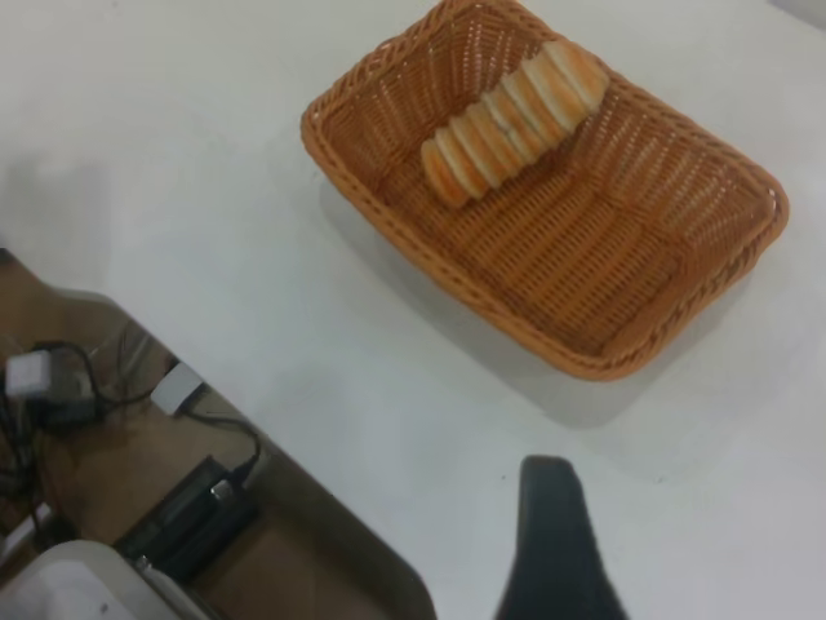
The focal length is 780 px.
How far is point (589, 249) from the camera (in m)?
0.583
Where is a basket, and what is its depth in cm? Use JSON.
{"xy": [591, 257], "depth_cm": 58.0}
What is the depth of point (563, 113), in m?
0.546
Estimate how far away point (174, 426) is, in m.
1.493
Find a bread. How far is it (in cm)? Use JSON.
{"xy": [534, 109], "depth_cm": 54.7}
